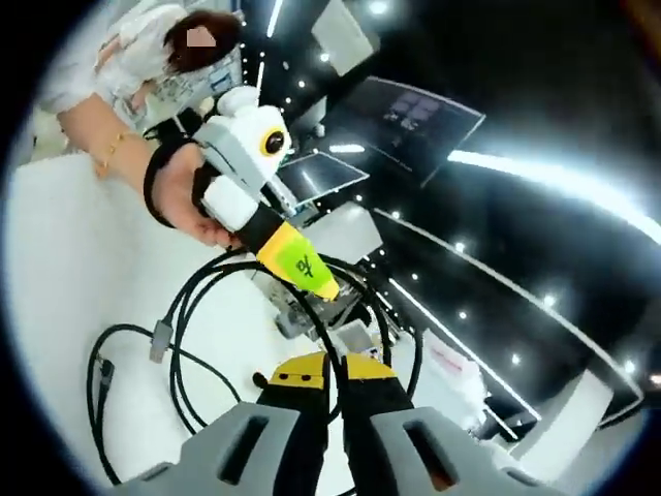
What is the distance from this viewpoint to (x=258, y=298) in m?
0.478

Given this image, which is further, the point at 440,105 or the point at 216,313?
the point at 440,105

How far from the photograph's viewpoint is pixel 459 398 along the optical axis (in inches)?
17.18

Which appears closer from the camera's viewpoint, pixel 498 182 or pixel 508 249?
pixel 498 182

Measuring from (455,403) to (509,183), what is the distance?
7.950 feet

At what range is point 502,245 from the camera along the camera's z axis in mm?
2388

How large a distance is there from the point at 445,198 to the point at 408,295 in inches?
132.56

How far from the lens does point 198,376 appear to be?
0.150 metres

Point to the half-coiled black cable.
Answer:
(177, 347)

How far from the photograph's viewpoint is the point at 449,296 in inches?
166.00

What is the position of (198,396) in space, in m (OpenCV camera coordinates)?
(-0.129, 0.133, 0.130)

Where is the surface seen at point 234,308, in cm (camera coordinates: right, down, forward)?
(-18.2, 10.2, 32.8)

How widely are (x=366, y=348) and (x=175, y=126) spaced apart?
2798mm

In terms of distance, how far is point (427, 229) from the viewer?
12.567 feet

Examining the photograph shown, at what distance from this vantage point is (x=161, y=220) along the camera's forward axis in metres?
0.151

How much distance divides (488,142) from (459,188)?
995 millimetres

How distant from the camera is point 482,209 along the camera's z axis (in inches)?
96.51
